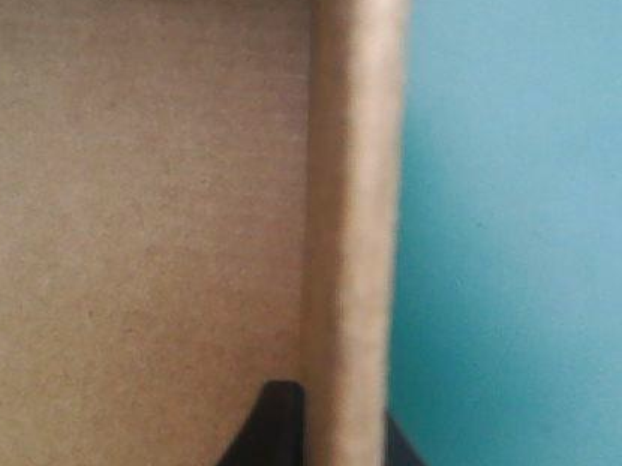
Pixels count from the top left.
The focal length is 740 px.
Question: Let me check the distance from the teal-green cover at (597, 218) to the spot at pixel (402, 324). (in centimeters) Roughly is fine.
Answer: About 6 cm, straight-line.

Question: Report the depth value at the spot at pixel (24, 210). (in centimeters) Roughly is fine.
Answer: That's 15 cm.

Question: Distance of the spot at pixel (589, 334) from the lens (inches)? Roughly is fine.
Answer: It's roughly 8 in from the lens.

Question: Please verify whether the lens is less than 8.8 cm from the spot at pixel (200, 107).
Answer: No.

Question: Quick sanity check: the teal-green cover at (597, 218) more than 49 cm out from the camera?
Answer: No.

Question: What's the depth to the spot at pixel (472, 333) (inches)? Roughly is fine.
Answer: About 8 in from the camera.

